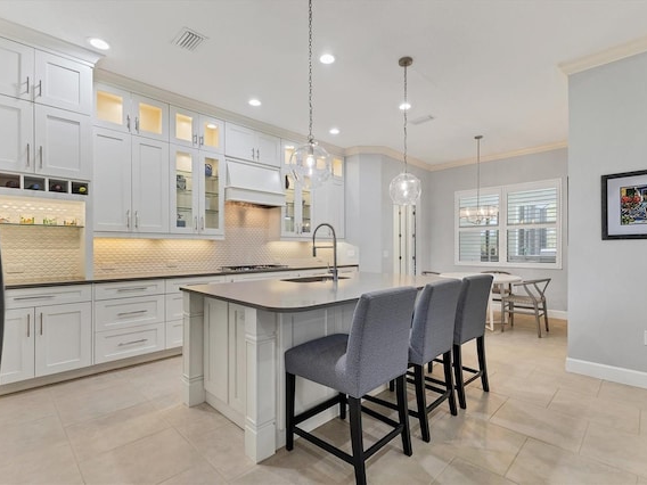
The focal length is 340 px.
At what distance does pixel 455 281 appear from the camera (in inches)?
90.6

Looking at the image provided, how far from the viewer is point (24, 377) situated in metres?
2.85

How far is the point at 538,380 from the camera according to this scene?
2.99m

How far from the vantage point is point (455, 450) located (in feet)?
6.51

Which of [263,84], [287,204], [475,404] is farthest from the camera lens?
[287,204]

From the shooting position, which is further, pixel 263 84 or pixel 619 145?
pixel 263 84

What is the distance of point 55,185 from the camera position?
310 centimetres

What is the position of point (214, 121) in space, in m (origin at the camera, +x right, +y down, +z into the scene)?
(-1.35, -1.51, 4.34)

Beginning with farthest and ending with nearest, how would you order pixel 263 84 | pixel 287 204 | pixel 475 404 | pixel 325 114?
pixel 287 204 > pixel 325 114 > pixel 263 84 > pixel 475 404

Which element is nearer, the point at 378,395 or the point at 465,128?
the point at 378,395

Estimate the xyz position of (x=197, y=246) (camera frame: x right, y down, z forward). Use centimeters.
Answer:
(-160, 5, 446)

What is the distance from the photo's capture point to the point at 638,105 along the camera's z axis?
2815mm

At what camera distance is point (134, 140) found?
12.1 ft

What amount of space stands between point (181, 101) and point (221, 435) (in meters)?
3.50

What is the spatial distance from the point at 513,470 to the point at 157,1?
369cm

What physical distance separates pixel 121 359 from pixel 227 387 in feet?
5.42

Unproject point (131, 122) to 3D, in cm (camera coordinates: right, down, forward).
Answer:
(-199, -125, 365)

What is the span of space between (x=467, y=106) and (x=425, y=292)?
306cm

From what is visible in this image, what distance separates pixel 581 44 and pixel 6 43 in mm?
4714

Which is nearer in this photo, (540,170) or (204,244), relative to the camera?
(204,244)

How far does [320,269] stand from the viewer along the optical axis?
5360 millimetres

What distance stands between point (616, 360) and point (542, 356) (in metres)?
0.74

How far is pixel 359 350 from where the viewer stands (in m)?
1.66
